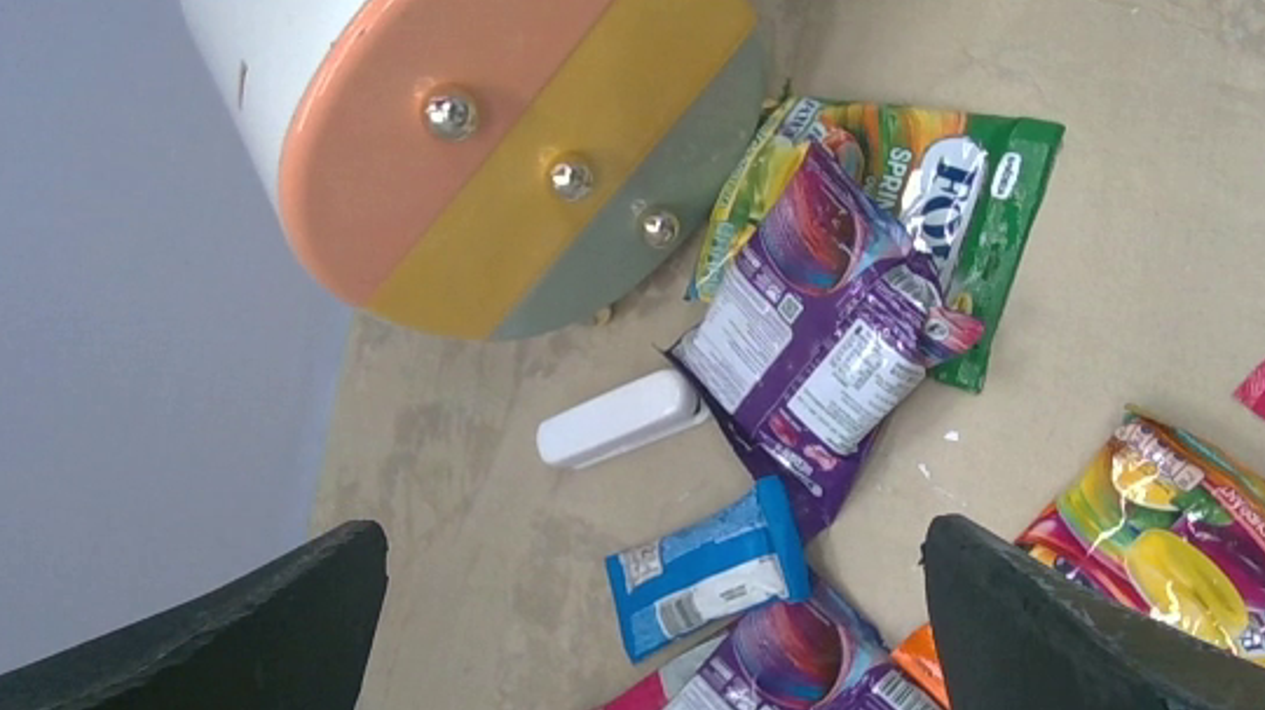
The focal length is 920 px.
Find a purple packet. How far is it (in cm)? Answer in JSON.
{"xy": [823, 329], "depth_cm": 44.3}
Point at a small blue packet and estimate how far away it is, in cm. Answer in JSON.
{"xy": [734, 563], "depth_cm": 46.5}
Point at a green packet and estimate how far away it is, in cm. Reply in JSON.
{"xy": [963, 176], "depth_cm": 45.3}
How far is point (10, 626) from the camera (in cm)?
55.1
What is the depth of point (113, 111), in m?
0.56
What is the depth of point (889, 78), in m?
0.50
